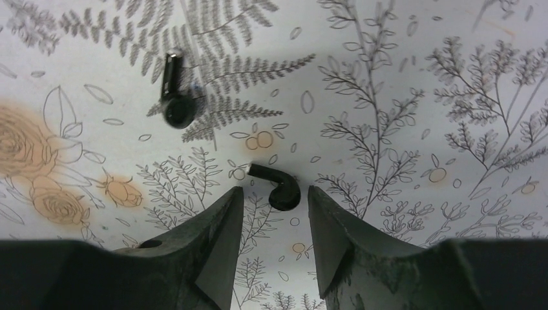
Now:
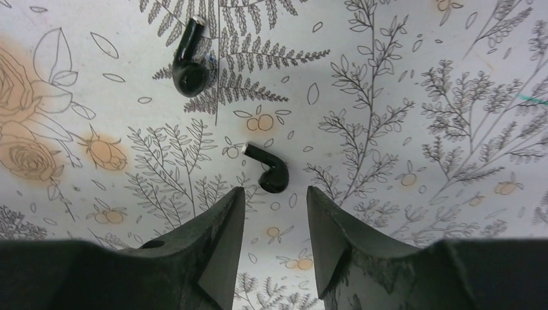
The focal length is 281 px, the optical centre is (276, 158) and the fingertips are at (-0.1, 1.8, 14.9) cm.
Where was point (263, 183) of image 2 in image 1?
[273, 200]
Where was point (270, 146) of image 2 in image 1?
[275, 163]
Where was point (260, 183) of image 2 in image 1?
[270, 201]
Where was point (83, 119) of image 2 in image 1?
[95, 164]
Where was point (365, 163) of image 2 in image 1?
[382, 164]
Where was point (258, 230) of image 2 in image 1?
[283, 247]
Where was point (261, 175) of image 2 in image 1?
[271, 192]
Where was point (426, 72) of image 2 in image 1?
[430, 54]
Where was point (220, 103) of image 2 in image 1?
[215, 127]
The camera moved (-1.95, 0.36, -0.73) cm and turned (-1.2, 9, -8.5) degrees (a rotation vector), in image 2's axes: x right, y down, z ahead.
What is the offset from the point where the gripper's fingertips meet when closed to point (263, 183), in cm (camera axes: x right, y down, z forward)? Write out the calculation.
Match in image 1: (273, 200)
Lens distortion: small
Without the rotation = (273, 200) rotated by (1.2, -9, 8.5) degrees = (223, 190)
Parallax in x = 223 − 263 = -40 px
Pixels from centre = 223 − 276 = -53 px
Depth = (focal length × move right − pixels from centre × move ahead) / parallax = (281 × (-1.95) − (-53) × (-0.73)) / (-40) = (-547.95 − 38.69) / (-40) = -586.64 / (-40) = 14.7 cm
Right of the camera = (x − centre x) × depth / focal length = (263 − 276) × 14.7 / 281 = -0.7 cm
Down from the camera = (y − centre y) × depth / focal length = (183 − 158) × 14.7 / 281 = 1.3 cm
Offset = (right, down, depth) − fingertips = (-0.7, 1.3, 14.7) − (-0.1, 1.8, 14.9) = (-0.6, -0.5, -0.2) cm
Would the fingertips close on that exact spot? yes
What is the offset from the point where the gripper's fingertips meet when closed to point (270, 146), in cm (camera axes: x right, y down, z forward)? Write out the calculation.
Match in image 1: (275, 163)
Lens distortion: small
Without the rotation = (275, 163) rotated by (1.2, -9, 8.5) degrees = (230, 154)
Parallax in x = 230 − 270 = -40 px
Pixels from centre = 230 − 276 = -46 px
Depth = (focal length × move right − pixels from centre × move ahead) / parallax = (281 × (-1.95) − (-46) × (-0.73)) / (-40) = (-547.95 − 33.58) / (-40) = -581.53 / (-40) = 14.5 cm
Right of the camera = (x − centre x) × depth / focal length = (270 − 276) × 14.5 / 281 = -0.3 cm
Down from the camera = (y − centre y) × depth / focal length = (146 − 158) × 14.5 / 281 = -0.6 cm
Offset = (right, down, depth) − fingertips = (-0.3, -0.6, 14.5) − (-0.1, 1.8, 14.9) = (-0.2, -2.4, -0.4) cm
Would the fingertips close on that exact spot? no
